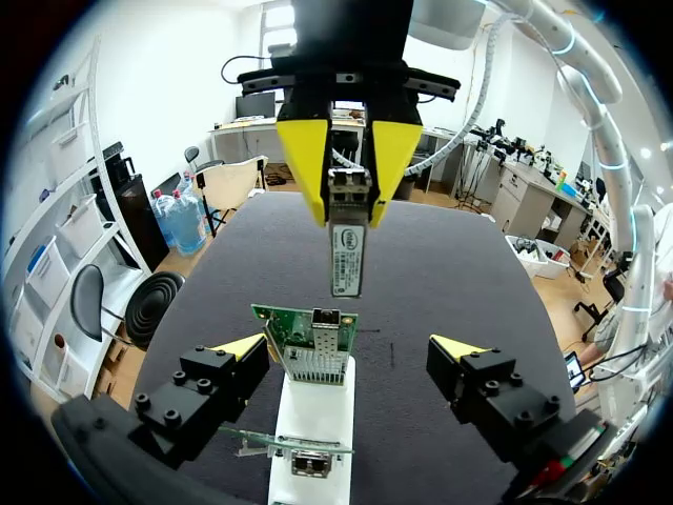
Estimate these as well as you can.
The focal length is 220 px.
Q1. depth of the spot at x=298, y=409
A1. 183 millimetres

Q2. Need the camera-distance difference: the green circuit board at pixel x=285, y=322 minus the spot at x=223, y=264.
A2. -215 millimetres

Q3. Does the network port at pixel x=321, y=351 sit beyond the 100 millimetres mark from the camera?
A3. Yep

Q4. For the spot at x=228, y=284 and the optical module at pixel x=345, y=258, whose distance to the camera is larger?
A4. The spot at x=228, y=284

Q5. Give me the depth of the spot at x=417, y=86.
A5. 109 millimetres

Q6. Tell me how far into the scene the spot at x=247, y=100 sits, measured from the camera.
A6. 2195 millimetres

